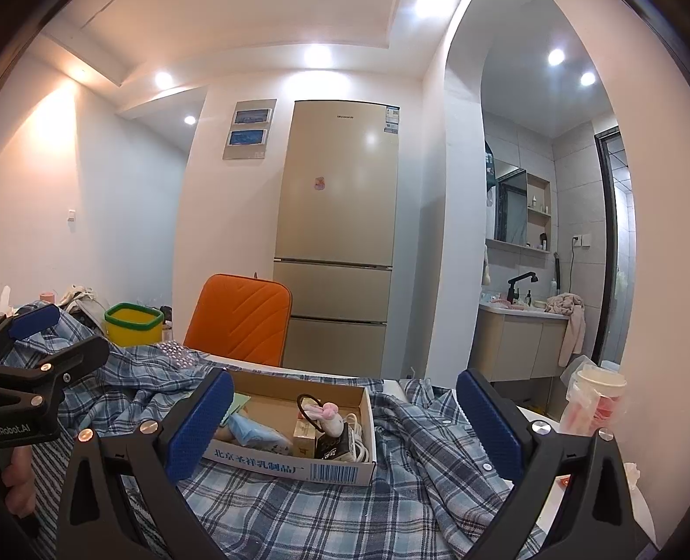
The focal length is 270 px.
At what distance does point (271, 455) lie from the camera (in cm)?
22.2

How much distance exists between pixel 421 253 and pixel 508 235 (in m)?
0.717

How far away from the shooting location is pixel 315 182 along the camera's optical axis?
1139 millimetres

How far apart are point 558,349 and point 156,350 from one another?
194.0 cm

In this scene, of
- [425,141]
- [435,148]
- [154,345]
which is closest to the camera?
[154,345]

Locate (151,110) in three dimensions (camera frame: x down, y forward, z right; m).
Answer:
(-1.795, 1.799, -1.994)

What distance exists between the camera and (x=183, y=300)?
1.684 metres

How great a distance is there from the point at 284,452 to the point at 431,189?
4.926ft

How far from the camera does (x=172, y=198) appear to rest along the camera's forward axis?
9.504 ft

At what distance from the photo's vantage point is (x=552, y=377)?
4.862 ft

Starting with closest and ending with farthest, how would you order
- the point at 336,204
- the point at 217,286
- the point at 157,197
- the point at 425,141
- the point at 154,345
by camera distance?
1. the point at 154,345
2. the point at 217,286
3. the point at 336,204
4. the point at 425,141
5. the point at 157,197

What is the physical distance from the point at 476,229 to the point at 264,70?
6.412 ft

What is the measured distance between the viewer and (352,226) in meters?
1.151

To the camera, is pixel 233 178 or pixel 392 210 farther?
pixel 233 178

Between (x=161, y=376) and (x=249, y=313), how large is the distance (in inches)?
11.75

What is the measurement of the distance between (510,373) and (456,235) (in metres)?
0.857

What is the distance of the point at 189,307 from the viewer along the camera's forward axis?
1688 mm

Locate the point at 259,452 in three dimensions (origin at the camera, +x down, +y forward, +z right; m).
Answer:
(0.176, 0.223, -0.088)

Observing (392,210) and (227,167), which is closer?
(392,210)

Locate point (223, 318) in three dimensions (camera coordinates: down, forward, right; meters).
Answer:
(0.103, 0.668, -0.330)

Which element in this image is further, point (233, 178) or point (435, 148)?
point (233, 178)

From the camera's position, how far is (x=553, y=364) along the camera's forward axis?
126.4cm

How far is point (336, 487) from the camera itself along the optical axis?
218mm
